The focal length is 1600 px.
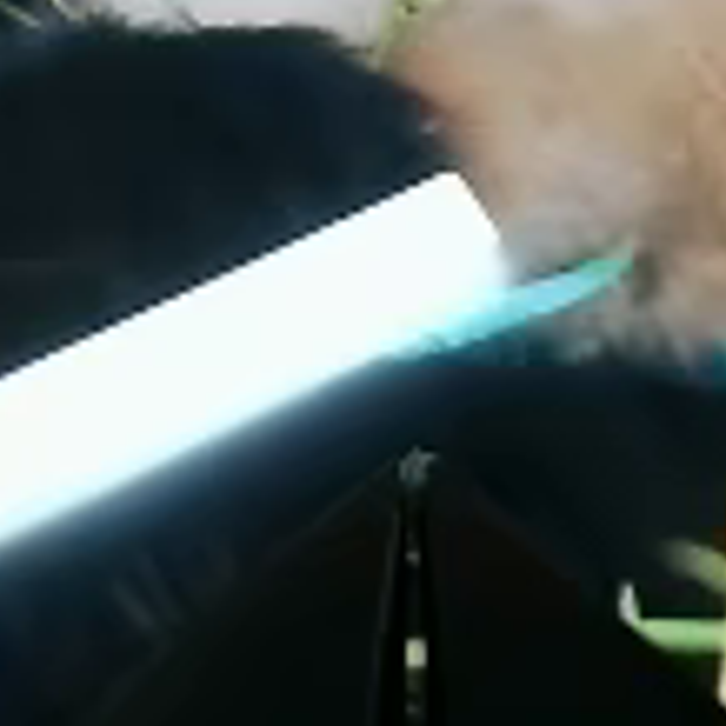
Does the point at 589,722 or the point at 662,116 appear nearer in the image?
the point at 589,722

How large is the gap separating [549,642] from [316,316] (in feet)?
1.307

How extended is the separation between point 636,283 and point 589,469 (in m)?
0.073

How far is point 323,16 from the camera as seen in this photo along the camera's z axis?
0.577m

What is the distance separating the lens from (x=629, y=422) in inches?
20.78

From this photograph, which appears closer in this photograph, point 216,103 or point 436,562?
point 436,562

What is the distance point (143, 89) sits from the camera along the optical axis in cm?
55.1

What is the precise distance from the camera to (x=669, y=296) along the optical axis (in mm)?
551

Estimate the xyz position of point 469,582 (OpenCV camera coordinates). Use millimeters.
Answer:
(9, 19, 141)

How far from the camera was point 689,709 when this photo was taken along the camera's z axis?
12.2 centimetres

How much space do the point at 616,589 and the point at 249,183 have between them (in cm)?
18.1

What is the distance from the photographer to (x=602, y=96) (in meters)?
0.583

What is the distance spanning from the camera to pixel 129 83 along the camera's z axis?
55.1cm

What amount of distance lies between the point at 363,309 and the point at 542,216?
76 millimetres

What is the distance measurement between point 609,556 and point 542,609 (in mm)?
379

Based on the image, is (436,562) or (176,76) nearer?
(436,562)

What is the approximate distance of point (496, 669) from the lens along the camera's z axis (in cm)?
12.9

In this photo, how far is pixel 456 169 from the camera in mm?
559

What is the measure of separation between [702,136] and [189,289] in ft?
0.654

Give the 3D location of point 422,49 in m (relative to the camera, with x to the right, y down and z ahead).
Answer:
(0.022, -0.114, 0.579)

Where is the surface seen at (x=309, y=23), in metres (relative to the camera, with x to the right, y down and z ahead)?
(-0.019, -0.123, 0.575)
